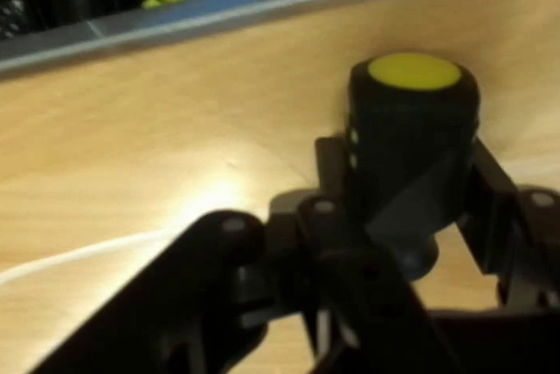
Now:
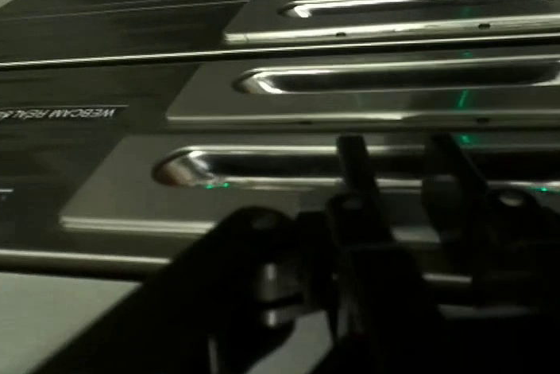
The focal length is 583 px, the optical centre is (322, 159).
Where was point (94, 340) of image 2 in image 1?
on the gripper
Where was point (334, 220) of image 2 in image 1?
on the gripper
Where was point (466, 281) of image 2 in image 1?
moved
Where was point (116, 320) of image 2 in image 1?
on the gripper
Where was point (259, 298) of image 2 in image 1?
on the gripper
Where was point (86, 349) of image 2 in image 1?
on the gripper
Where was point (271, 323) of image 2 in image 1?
on the gripper
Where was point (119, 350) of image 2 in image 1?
on the gripper
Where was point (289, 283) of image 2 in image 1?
on the gripper
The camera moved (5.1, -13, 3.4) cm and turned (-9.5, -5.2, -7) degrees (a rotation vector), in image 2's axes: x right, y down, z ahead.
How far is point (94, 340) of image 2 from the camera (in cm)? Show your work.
In image 1: it moves with the camera, so can't triangulate
Depth ≈ 8.7 cm
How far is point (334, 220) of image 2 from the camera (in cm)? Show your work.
In image 1: it moves with the camera, so can't triangulate
Depth ≈ 12.3 cm
